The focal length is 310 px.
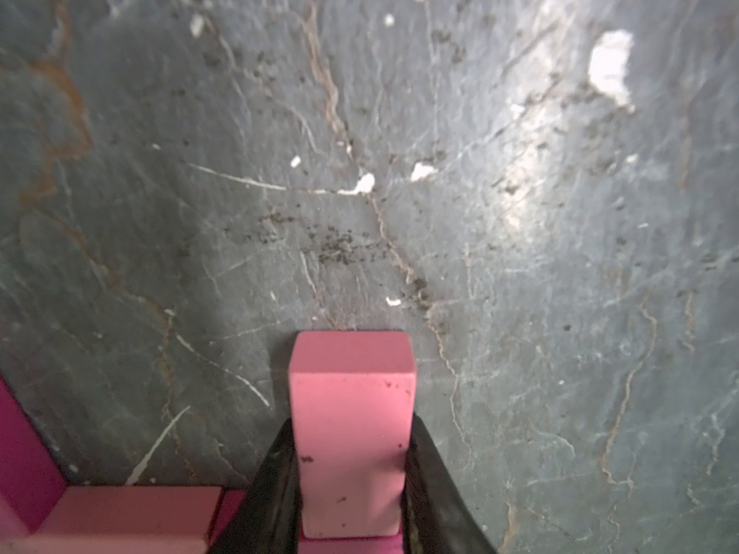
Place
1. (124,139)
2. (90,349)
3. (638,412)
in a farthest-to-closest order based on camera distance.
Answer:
(638,412), (90,349), (124,139)

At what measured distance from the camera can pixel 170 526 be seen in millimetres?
95

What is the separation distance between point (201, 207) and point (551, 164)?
7.6 centimetres

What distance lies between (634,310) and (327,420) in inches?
3.24

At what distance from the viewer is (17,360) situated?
0.261 feet

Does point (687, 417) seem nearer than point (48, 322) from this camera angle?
No

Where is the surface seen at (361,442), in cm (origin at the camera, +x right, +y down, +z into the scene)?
(-0.2, 3.8, 7.7)

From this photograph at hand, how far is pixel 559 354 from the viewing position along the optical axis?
0.089 metres

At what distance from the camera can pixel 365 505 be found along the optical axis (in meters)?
0.086

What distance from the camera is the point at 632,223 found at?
7.3 centimetres

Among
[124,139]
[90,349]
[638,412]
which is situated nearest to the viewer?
[124,139]

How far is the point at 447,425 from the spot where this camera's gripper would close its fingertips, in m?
0.029

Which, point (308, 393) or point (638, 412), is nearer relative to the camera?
point (308, 393)

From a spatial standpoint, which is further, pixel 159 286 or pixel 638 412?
pixel 638 412

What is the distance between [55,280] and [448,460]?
0.397 ft

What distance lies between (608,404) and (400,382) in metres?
0.072

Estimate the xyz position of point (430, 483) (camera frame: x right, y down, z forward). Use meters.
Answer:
(0.012, 0.039, 0.065)

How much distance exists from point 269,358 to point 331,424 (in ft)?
0.078

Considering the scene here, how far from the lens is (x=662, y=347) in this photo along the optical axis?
90mm

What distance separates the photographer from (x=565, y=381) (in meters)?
0.093

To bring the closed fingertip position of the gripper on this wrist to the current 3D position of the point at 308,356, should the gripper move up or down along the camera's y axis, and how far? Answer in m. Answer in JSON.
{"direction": "up", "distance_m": 0.030}

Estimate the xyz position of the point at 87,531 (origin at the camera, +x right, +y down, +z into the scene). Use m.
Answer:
(-0.086, 0.073, 0.092)

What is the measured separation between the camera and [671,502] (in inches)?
4.77

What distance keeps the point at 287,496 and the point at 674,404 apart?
0.114 m

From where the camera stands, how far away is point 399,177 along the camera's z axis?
2.58 inches

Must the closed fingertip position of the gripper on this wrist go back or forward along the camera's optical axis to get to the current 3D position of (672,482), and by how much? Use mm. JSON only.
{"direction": "forward", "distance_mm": 19}

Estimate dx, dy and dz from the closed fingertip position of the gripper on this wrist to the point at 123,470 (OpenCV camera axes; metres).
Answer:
(-0.077, 0.013, 0.004)
